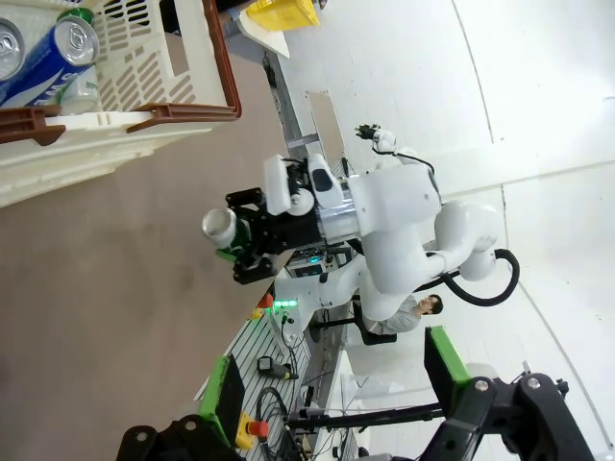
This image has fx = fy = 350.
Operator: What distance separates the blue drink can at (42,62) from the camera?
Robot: 0.6 ft
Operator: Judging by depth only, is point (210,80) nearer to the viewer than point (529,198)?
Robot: yes
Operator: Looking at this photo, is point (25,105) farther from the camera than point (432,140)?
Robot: no
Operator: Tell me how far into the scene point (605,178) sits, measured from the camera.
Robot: 11.3 ft
